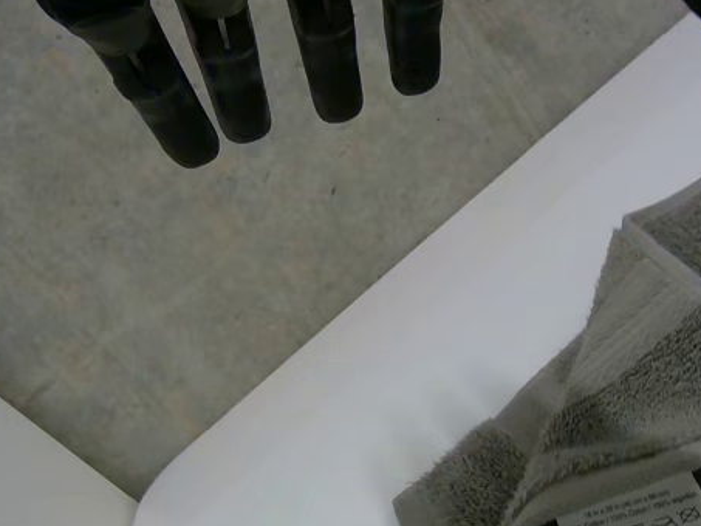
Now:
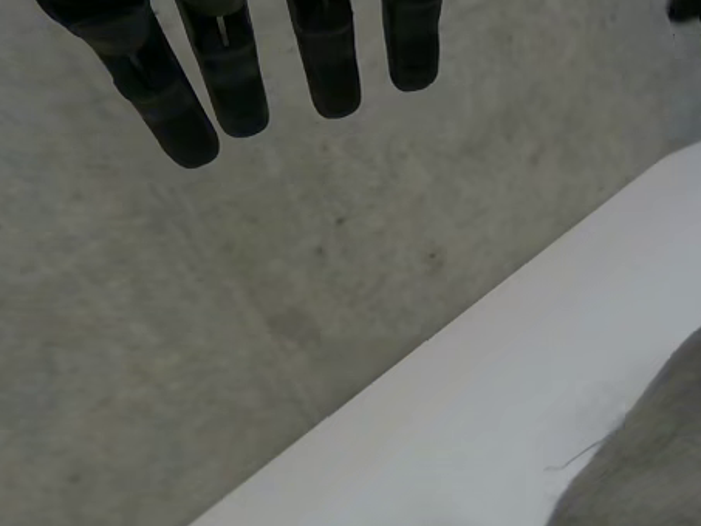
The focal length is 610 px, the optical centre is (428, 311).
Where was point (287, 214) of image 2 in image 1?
out of view
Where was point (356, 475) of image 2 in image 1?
[604, 158]
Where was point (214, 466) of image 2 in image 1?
[446, 183]
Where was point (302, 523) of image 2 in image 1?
[557, 201]
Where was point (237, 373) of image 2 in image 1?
[461, 91]
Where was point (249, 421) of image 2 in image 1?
[475, 139]
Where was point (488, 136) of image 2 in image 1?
out of view
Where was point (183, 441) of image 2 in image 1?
[418, 158]
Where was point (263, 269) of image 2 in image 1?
out of view
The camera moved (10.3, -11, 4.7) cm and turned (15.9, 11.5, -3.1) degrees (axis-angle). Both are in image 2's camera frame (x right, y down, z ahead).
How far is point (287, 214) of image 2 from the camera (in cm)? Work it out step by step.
Same point in image 1: out of view, so can't triangulate
Depth by eye ≈ 62.6 cm
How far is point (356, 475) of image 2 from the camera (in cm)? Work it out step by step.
Same point in image 1: (604, 158)
Lens distortion: small
Without the rotation = (604, 158) rotated by (-15.9, -11.5, 3.1) degrees = (476, 339)
Shift in y = 339 − 475 = -136 px
Pixels from centre = 339 − 311 = 28 px
Depth = (focal length × move down − pixels from centre × move ahead) ÷ shift = (610 × (-11) − 28 × 4.7) ÷ (-136) = (-6710 − 131.6) ÷ (-136) = -6841.6 ÷ (-136) = 50.3 cm
